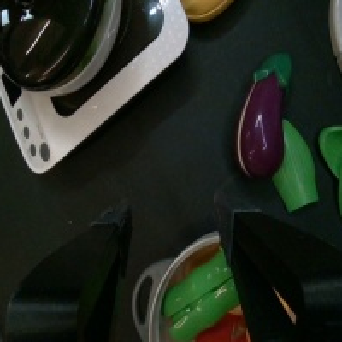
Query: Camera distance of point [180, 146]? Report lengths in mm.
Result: Somewhere near 246mm.
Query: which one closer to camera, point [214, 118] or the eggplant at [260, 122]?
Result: The nearer one is the eggplant at [260, 122].
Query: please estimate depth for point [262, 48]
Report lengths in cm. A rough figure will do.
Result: Around 23cm.
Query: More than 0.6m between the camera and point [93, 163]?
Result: No.
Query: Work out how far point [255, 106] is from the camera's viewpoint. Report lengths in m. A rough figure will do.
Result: Around 0.21m.
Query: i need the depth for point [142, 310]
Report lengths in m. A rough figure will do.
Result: Somewhere near 0.20m.
